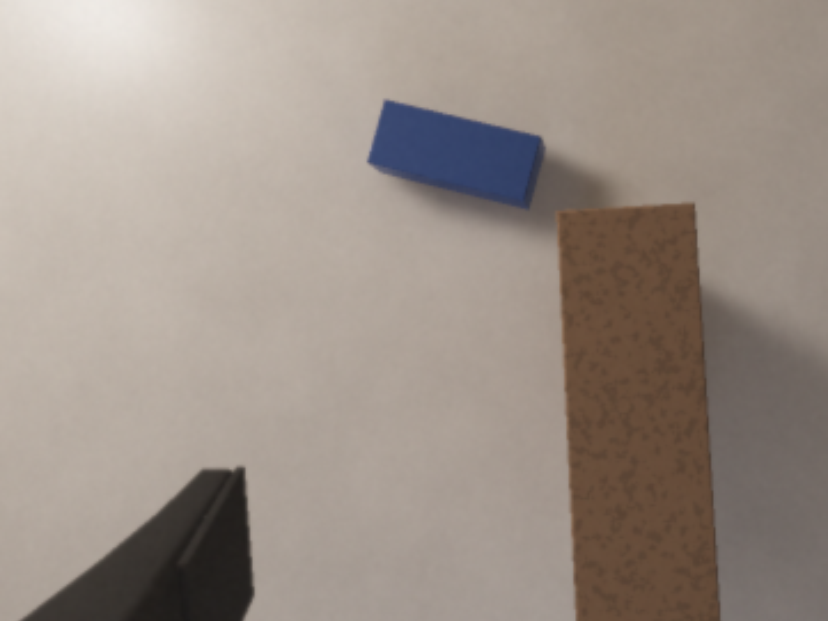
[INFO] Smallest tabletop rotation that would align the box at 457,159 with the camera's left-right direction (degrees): 16 deg
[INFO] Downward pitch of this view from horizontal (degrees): 77 deg
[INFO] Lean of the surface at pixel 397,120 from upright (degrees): 90 deg
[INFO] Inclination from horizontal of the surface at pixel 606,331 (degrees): 0 deg
